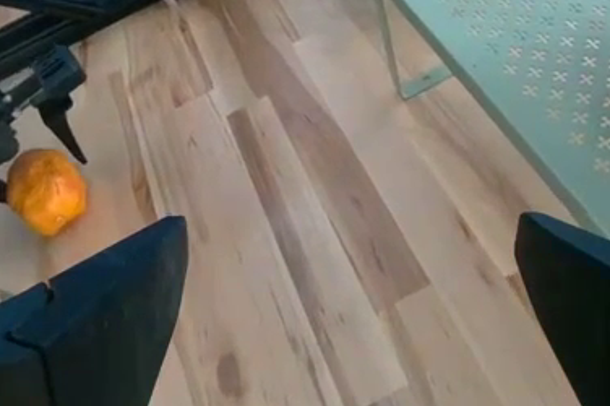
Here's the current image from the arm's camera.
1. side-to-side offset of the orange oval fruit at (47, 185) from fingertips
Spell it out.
Left: twenty-four centimetres
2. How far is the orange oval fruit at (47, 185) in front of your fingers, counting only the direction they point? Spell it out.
Thirty-one centimetres
